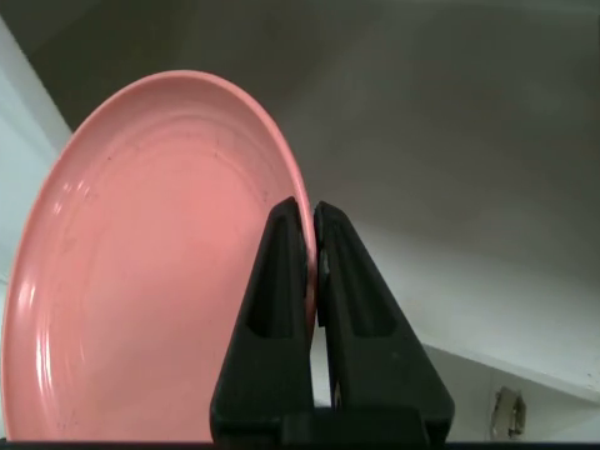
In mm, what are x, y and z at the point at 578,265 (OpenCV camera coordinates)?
(203, 30, 308)

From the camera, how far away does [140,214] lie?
0.167 meters

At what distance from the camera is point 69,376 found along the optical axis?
172 millimetres

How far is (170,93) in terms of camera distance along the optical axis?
0.151 meters

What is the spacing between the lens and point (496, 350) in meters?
0.283

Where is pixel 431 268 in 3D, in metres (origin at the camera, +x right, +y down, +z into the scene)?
(0.100, 0.033, 0.319)

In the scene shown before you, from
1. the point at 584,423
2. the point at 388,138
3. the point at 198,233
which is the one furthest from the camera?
the point at 388,138

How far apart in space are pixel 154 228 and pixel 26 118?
135mm

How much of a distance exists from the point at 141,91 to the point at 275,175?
0.067m

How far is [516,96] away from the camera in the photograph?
424 mm

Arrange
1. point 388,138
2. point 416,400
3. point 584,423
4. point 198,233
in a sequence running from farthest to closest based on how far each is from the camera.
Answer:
point 388,138 > point 584,423 > point 198,233 > point 416,400

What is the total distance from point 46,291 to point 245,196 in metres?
0.113

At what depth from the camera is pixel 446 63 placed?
0.465m

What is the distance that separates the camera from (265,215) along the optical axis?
0.448 feet

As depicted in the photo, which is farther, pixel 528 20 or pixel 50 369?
pixel 528 20

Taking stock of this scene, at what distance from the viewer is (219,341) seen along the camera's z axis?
14.3cm

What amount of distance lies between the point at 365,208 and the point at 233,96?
237 millimetres

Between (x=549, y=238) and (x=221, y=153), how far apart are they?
0.934 feet

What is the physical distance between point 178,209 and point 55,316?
8.3 centimetres

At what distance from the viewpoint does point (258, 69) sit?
1.584ft

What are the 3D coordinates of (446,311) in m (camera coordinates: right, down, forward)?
(0.105, 0.063, 0.300)

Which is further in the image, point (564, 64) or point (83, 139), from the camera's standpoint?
point (564, 64)

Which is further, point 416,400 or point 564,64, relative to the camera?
point 564,64
